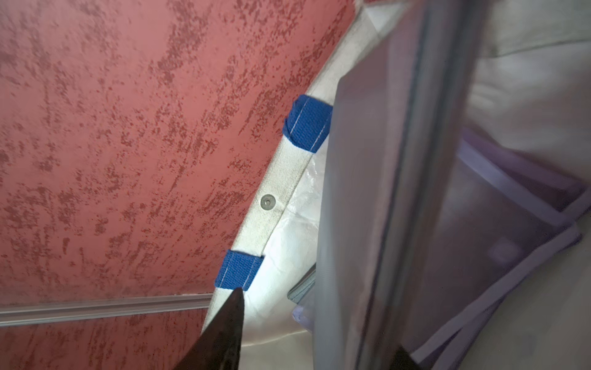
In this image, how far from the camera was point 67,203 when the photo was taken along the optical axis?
0.27 meters

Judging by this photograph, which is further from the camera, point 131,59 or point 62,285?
point 62,285

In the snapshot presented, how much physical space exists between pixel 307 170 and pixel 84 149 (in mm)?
237

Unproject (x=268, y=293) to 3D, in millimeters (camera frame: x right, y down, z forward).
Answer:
(-25, 110, 217)

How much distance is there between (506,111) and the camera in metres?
0.13

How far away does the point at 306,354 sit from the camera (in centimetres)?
23.5

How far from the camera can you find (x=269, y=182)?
181 millimetres

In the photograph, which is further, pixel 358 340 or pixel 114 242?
pixel 114 242

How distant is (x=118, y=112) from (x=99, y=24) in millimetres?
71

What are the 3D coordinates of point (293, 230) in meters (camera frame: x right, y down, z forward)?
(0.002, 0.044, 0.201)

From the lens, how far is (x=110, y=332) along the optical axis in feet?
1.90

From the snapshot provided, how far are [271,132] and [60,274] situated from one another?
0.52m

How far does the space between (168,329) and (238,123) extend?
2.407 feet

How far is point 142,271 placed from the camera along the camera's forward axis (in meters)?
0.49

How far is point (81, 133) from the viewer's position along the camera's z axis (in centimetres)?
20.5

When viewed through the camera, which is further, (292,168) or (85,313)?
(85,313)

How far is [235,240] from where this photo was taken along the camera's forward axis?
7.71 inches

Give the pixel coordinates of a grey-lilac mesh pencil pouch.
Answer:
(367, 192)
